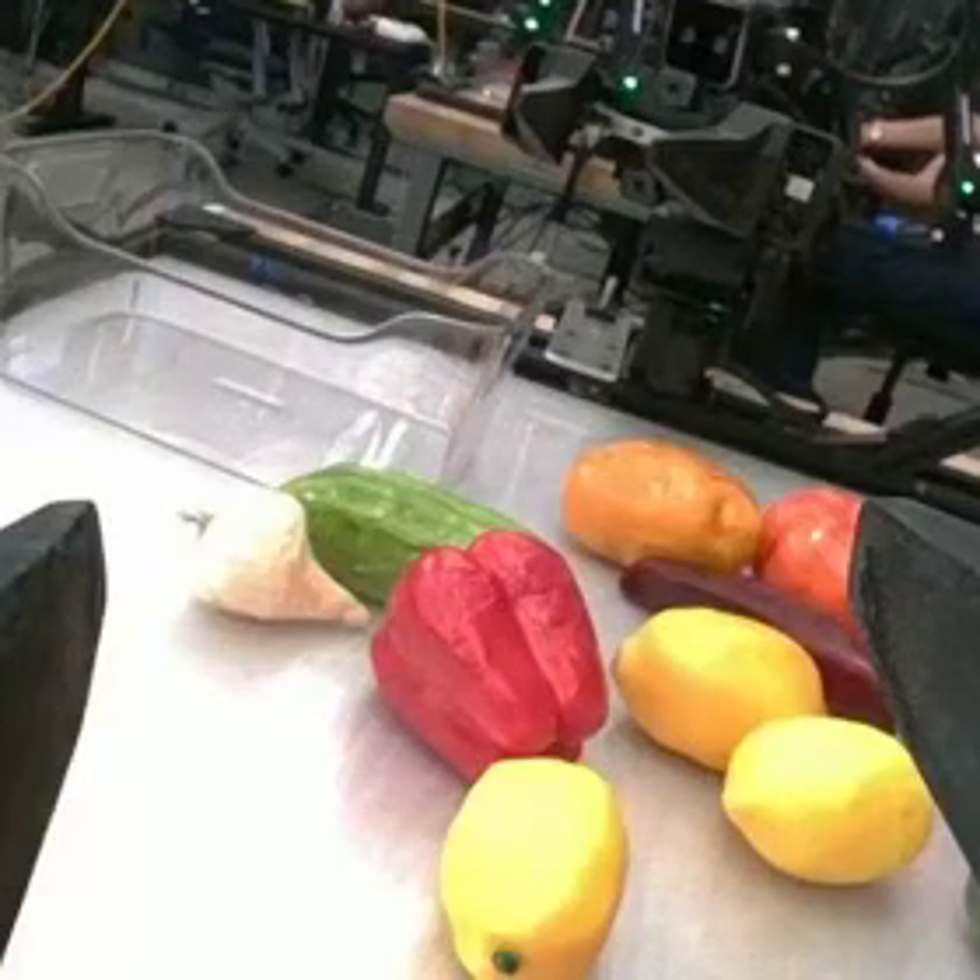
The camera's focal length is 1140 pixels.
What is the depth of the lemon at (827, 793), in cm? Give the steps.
Physical size ~ 4.9 cm
Opposite edges: (827, 719), (827, 883)
Size in pixels = 883 - 719 = 164 px
Depth = focal length * physical size / size in pixels = 1140 * 4.9 / 164 = 34.1 cm
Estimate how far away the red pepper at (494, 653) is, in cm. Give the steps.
Physical size ~ 7.1 cm
Opposite edges: (379, 679), (591, 632)
Size in pixels = sqrt((591 - 379)**2 + (679 - 632)**2) = 217 px
Depth = focal length * physical size / size in pixels = 1140 * 7.1 / 217 = 37.3 cm
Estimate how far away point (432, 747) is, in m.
0.376
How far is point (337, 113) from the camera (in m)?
4.662
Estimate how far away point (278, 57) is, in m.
4.641
